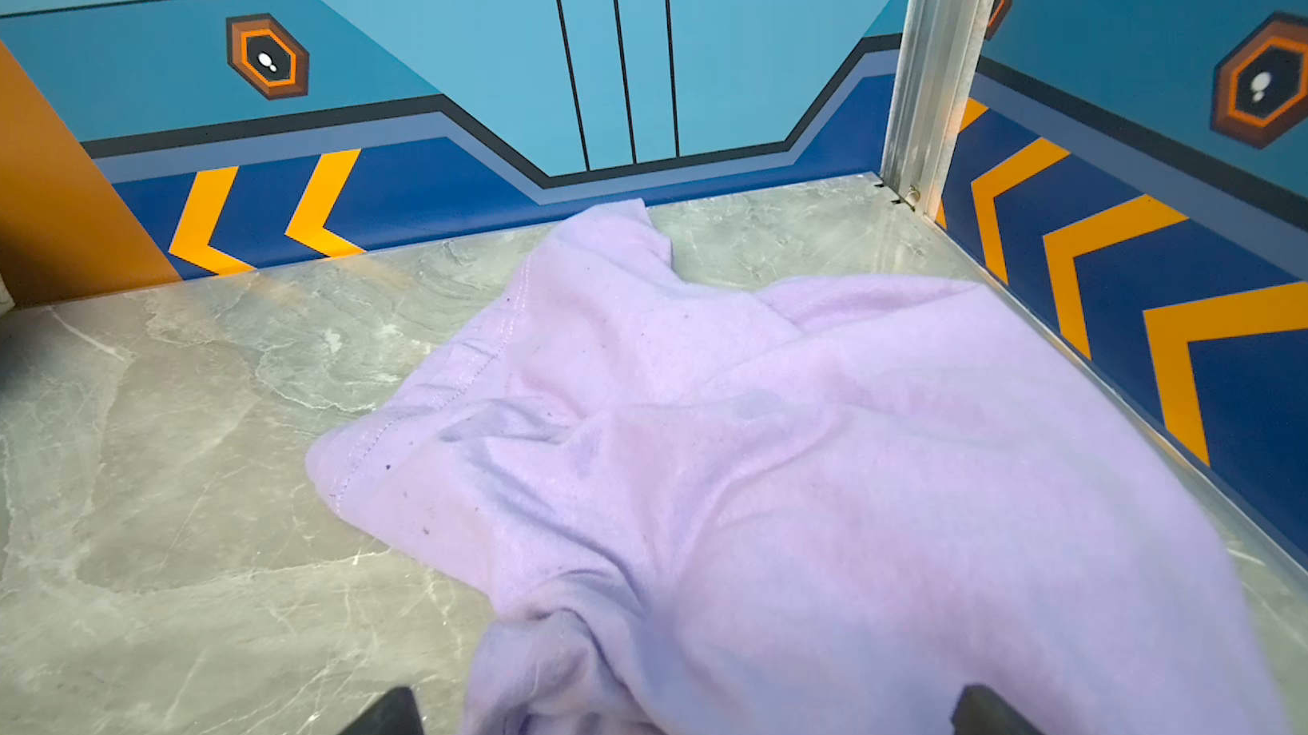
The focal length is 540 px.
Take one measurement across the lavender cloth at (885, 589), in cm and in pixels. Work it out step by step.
Real size ≈ 32.3 cm
Edges: (308, 462), (1267, 673)
Size in the image = √((1267 - 308)² + (673 - 462)²) = 982 px
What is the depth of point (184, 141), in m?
0.363
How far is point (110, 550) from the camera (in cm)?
22.7
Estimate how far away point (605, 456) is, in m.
0.197
